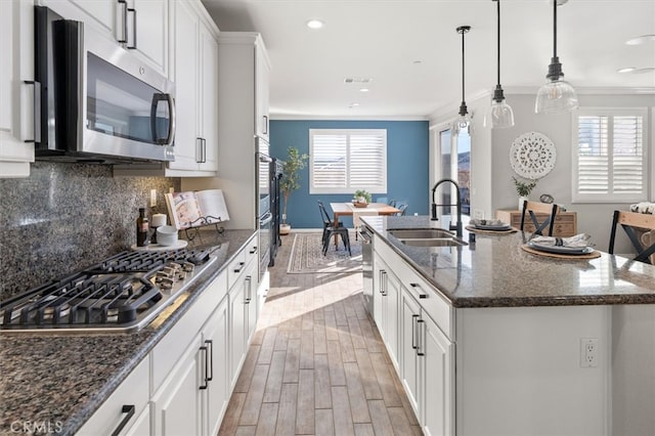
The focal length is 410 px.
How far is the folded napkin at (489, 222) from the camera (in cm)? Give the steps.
Edge pixels: (468, 222), (508, 223)
True span ≈ 30.3 cm
Apparent span = √((508 − 468)² + (223 − 222)²) = 40 px
Distance from the camera = focal length × true span ÷ apparent span = 410 × 30.3 ÷ 40 = 310.6 cm
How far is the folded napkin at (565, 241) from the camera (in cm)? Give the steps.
Edge pixels: (530, 241), (590, 238)
True span ≈ 32.5 cm
Apparent span = √((590 − 530)² + (241 − 238)²) = 60 px
Distance from the camera = focal length × true span ÷ apparent span = 410 × 32.5 ÷ 60 = 222.1 cm
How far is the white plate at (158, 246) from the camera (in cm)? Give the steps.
Edge pixels: (133, 250), (188, 242)
True span ≈ 31.6 cm
Apparent span = √((188 − 133)² + (250 − 242)²) = 56 px
Distance from the camera = focal length × true span ÷ apparent span = 410 × 31.6 ÷ 56 = 231.4 cm
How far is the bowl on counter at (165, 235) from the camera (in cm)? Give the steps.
Edge pixels: (156, 235), (178, 235)
True span ≈ 12.8 cm
Apparent span = 178 − 156 = 22 px
Distance from the camera = focal length × true span ÷ apparent span = 410 × 12.8 ÷ 22 = 238.5 cm
